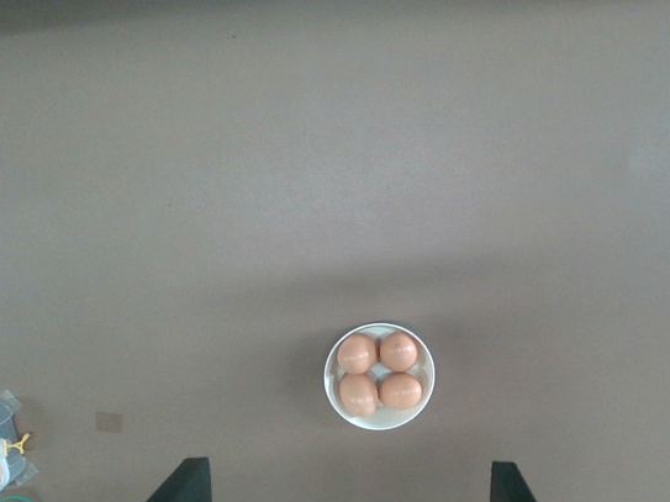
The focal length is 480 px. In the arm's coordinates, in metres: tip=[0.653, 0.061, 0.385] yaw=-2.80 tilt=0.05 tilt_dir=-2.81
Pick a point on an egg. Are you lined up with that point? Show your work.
Egg: at (401, 389)
Spot straight below the gripper: (358, 311)
Error right in the picture: about 0.046 m
Error up in the picture: about -0.081 m
Picture right, in the arm's axes = (cos(yaw), sin(yaw)) = (cos(-2.80), sin(-2.80)) = (-0.942, -0.335)
Picture up, in the arm's axes = (-sin(yaw), cos(yaw)) = (0.335, -0.942)
Move = error right * picture right + error up * picture up = 0.046 * (-0.942, -0.335) + (-0.081) * (0.335, -0.942) = (-0.070, 0.061) m
Target = tip + move = (0.653, 0.061) + (-0.070, 0.061) = (0.583, 0.122) m
Distance to move = sqrt((-0.070)^2 + 0.061^2) = 0.093 m
Lined up (within 0.02 m)? 0.093 >= 0.02, so no
